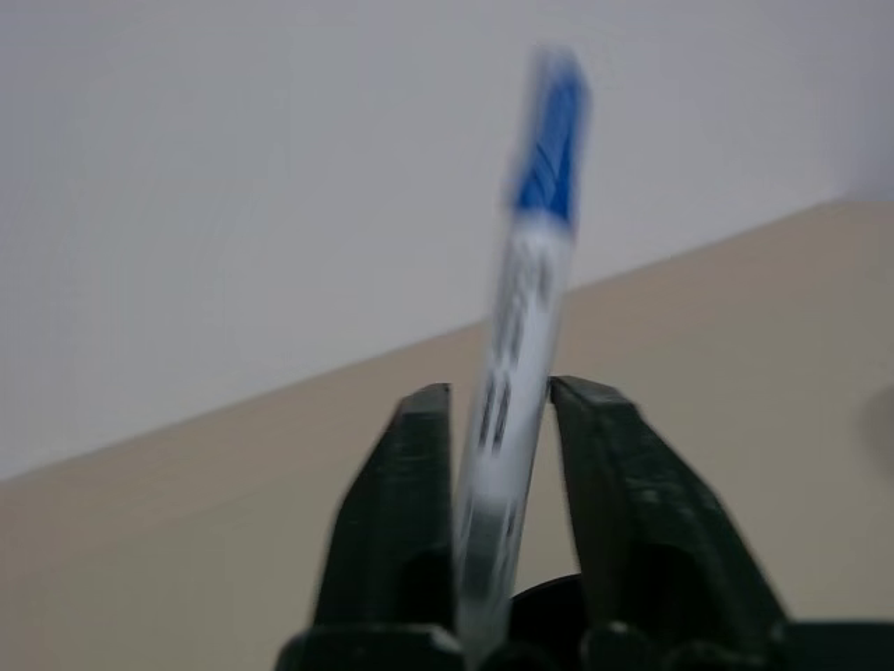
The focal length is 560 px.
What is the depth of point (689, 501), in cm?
6.7
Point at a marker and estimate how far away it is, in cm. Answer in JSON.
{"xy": [507, 406], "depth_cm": 9.9}
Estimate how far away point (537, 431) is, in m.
0.102
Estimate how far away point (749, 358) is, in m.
0.439
